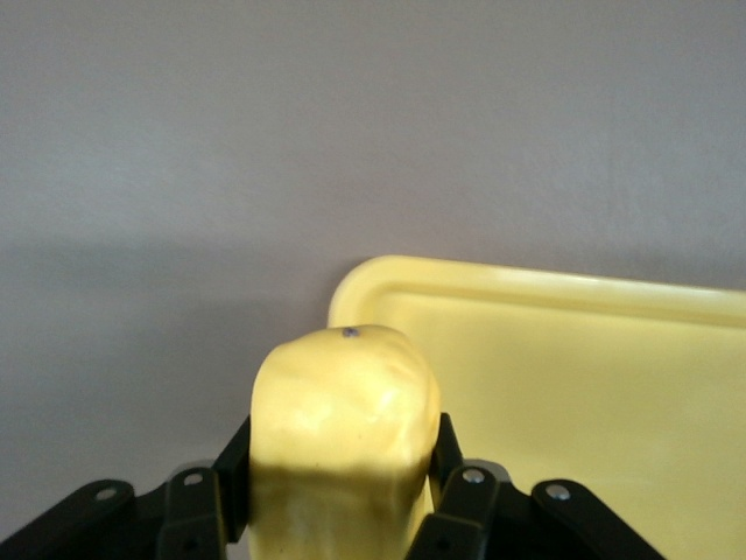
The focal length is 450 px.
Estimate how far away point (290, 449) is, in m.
0.124
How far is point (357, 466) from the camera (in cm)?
12.3
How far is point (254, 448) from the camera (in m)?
0.129
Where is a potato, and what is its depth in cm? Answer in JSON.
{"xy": [345, 438], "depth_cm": 12.2}
